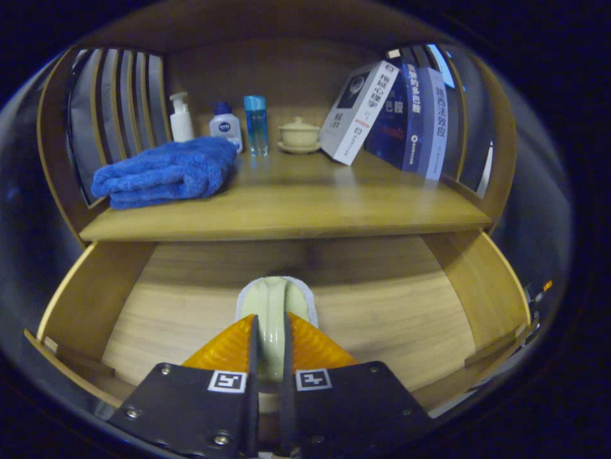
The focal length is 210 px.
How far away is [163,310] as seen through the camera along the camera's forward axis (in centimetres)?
20.1

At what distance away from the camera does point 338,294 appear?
0.250 metres

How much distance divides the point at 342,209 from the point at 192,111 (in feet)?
1.454

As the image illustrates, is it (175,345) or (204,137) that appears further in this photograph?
(204,137)

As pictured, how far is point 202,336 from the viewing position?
183mm

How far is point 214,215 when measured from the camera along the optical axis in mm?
184

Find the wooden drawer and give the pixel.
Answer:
[83, 300]

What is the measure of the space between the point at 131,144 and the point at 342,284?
0.427 meters

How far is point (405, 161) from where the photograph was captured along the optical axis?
1.037 ft

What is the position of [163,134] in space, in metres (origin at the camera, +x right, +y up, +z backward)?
(-0.309, 0.256, -0.345)

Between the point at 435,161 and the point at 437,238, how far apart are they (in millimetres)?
146

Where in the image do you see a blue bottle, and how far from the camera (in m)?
(255, 125), 0.337 m

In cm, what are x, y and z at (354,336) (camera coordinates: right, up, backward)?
(5.9, -13.3, -19.9)

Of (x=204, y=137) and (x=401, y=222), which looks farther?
(x=204, y=137)

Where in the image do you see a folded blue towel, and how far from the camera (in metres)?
(165,172), 0.174 metres

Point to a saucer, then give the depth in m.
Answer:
(299, 150), 0.361 m

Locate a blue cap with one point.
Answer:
[223,108]

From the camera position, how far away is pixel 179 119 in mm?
309

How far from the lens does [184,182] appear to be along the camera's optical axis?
0.616ft

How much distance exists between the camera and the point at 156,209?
192 mm

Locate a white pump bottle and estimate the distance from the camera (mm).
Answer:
[180,118], 309 mm

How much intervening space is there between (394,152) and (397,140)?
1.15 inches

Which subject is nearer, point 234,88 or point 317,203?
point 317,203
